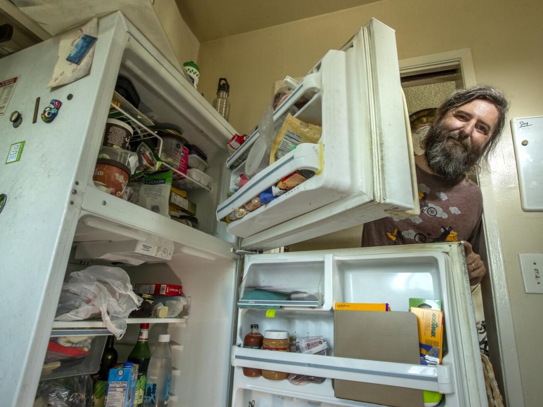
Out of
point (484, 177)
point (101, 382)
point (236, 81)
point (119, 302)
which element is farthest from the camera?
point (236, 81)

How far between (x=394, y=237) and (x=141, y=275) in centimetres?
110

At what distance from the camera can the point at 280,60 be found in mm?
1800

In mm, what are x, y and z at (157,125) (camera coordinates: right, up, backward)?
(-416, 285, -1140)

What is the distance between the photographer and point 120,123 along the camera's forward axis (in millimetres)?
834

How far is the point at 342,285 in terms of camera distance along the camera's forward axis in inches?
36.8

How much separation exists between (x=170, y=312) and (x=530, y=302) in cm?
126

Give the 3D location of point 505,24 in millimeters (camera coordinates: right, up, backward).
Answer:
(1069, 819, -1395)

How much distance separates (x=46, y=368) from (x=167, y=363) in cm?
44

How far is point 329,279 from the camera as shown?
34.2 inches

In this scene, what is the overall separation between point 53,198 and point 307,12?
1.73 metres

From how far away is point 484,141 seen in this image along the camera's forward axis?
134 cm

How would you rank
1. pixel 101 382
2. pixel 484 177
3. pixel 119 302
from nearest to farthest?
pixel 119 302
pixel 101 382
pixel 484 177

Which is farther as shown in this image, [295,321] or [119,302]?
[295,321]

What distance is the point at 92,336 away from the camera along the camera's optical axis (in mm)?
866

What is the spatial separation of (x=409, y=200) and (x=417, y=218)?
2.32 feet

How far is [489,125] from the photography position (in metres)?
1.32

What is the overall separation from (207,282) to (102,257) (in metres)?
0.38

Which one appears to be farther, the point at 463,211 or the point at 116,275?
the point at 463,211

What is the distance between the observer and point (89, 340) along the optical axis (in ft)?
2.72

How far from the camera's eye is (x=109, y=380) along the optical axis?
0.89 m

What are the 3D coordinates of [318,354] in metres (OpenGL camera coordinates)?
(0.13, -0.43, -0.87)

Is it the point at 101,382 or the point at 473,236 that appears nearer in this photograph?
the point at 101,382
